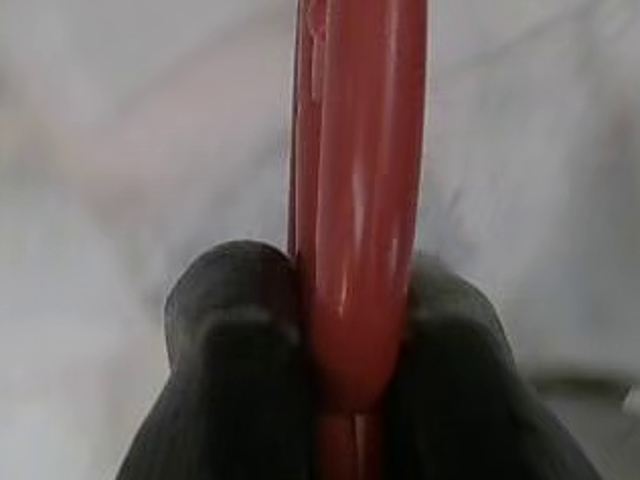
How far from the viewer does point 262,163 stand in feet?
2.134

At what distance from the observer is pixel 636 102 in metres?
0.646

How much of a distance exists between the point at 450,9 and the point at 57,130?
328mm

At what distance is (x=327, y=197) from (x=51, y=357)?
25.02 inches

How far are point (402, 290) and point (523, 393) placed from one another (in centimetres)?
1.3

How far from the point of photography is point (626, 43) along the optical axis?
64.4cm

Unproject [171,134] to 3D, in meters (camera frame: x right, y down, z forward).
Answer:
(-0.120, -0.084, 0.649)

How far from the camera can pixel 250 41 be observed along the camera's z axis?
64.4 cm

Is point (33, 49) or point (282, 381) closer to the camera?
point (282, 381)

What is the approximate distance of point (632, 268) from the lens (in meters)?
0.649

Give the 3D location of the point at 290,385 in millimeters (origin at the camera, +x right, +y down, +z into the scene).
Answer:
(-2, 11, 65)

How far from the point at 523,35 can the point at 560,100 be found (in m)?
0.058

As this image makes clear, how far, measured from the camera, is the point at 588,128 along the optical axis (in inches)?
25.47

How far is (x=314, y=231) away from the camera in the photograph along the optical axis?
71 millimetres

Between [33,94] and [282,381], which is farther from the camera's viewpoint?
[33,94]

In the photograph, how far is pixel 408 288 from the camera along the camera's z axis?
0.072m
